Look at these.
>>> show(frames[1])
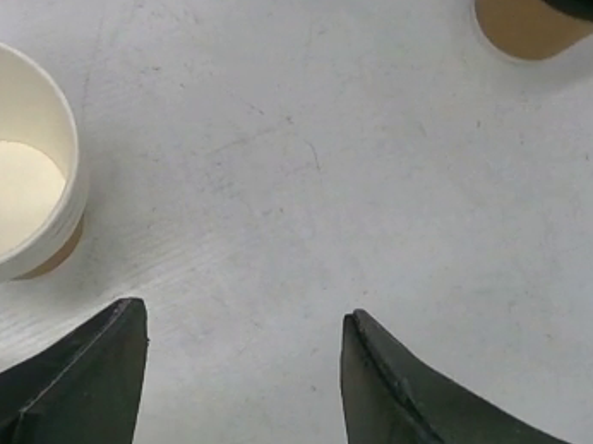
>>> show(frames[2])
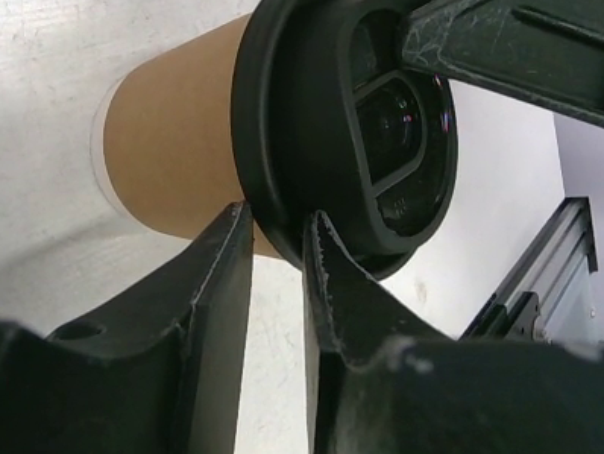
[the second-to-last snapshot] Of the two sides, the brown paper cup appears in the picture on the right.
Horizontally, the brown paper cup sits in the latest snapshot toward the left.
